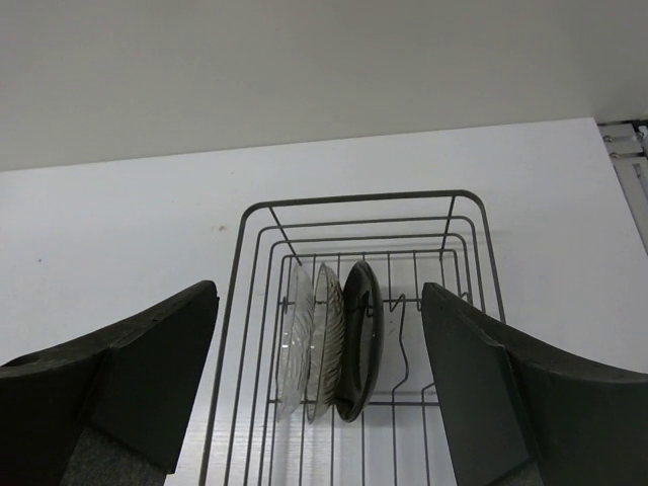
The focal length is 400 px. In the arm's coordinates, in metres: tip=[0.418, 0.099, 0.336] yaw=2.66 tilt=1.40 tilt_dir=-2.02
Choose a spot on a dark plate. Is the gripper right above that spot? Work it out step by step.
Dark plate: pixel (360, 369)
Going straight down, the gripper lands at: (372, 387)
Error right in the picture ≈ -0.010 m
Error up in the picture ≈ 0.016 m
Picture right, in the arm's axes = (cos(yaw), sin(yaw)) = (cos(2.66), sin(2.66)) = (-0.886, 0.463)
Picture up, in the arm's axes = (-sin(yaw), cos(yaw)) = (-0.463, -0.886)
Move = error right × picture right + error up × picture up = -0.010 × (-0.886, 0.463) + 0.016 × (-0.463, -0.886) = (0.001, -0.019) m
Target = tip + move = (0.418, 0.099) + (0.001, -0.019) = (0.419, 0.080) m
Length of the move = √(0.001² + (-0.019)²) = 0.019 m
Lined up (within 0.02 m)? 0.019 < 0.02, so yes
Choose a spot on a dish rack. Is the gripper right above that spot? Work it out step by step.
Dish rack: pixel (417, 238)
Going straight down, the gripper lands at: (372, 387)
Error right in the picture ≈ 0.053 m
Error up in the picture ≈ 0.197 m
Picture right, in the arm's axes = (cos(yaw), sin(yaw)) = (cos(2.66), sin(2.66)) = (-0.886, 0.463)
Picture up, in the arm's axes = (-sin(yaw), cos(yaw)) = (-0.463, -0.886)
Move = error right × picture right + error up × picture up = 0.053 × (-0.886, 0.463) + 0.197 × (-0.463, -0.886) = (-0.138, -0.150) m
Target = tip + move = (0.418, 0.099) + (-0.138, -0.150) = (0.280, -0.051) m
Length of the move = √((-0.138)² + (-0.150)²) = 0.204 m
Lined up (within 0.02 m)? 0.204 ≥ 0.02, so no
